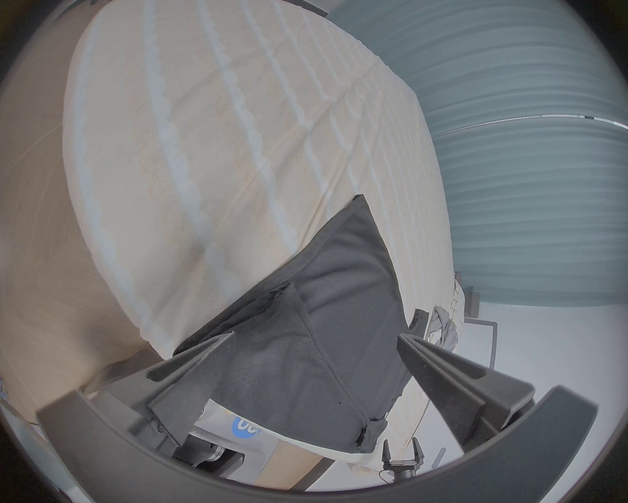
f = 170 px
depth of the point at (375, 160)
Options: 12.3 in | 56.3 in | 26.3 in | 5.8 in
12.3 in
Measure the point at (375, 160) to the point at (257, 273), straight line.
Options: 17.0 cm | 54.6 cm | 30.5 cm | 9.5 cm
30.5 cm
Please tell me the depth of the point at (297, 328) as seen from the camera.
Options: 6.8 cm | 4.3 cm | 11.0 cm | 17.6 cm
17.6 cm
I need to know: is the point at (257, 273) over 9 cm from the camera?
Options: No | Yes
Yes
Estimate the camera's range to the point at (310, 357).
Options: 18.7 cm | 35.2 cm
18.7 cm
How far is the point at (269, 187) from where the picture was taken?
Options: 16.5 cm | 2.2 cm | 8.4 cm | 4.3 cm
16.5 cm
